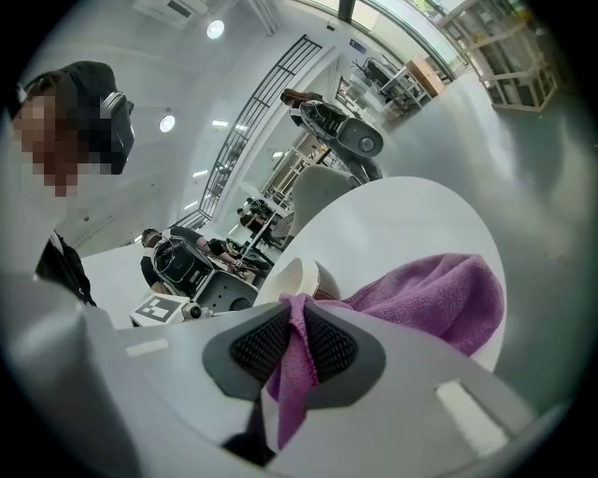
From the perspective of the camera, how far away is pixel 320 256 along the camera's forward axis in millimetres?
282

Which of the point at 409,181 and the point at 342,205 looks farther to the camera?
the point at 342,205

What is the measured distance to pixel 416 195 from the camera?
0.536 feet

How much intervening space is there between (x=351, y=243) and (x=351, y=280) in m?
0.068

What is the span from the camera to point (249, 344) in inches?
2.36

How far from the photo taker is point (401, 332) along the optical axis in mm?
56

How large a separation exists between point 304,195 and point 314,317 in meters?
0.781

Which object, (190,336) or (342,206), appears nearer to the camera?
(190,336)

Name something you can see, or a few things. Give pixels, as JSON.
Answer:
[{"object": "cloth", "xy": [439, 296]}, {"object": "mug", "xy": [302, 279]}]

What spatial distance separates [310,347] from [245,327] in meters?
0.057

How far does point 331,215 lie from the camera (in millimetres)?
346

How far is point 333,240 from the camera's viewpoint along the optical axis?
28.0cm

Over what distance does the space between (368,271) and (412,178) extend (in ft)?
0.533

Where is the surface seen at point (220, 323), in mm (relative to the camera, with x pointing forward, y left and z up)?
(64, 43, -50)

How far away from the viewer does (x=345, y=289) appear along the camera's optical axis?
184mm

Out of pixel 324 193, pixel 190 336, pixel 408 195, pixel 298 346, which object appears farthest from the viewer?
pixel 324 193

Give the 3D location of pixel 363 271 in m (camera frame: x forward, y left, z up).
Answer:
(0.177, -0.085, -0.052)

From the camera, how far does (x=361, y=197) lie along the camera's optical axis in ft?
0.918
